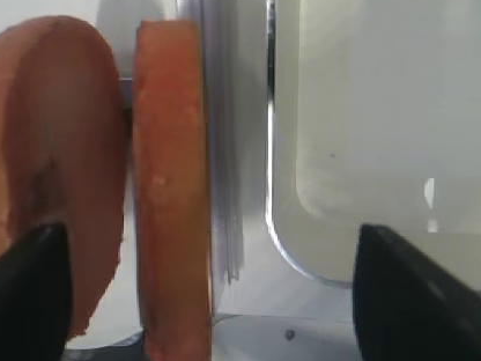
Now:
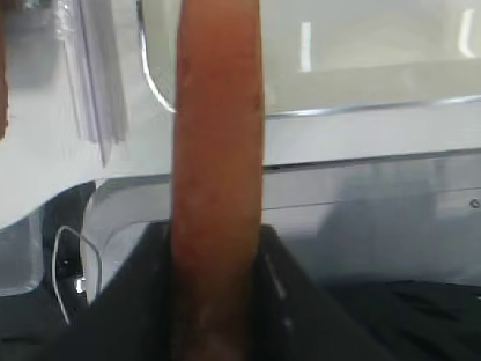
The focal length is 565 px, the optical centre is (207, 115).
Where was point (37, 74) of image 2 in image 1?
hidden
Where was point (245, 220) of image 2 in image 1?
moved
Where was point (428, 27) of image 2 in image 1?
out of view
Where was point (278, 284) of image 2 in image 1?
on the gripper
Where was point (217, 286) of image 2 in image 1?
moved
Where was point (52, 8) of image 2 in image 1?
hidden
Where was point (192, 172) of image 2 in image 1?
moved
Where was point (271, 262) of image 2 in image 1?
on the gripper
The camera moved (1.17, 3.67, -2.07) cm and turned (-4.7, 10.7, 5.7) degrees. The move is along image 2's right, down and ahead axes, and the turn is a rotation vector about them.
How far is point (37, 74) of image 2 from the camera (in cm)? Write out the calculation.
Match in image 1: hidden, so can't triangulate
Depth ≈ 24.0 cm
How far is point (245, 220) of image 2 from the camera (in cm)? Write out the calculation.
Match in image 1: it moved, so can't triangulate
Depth ≈ 9.6 cm
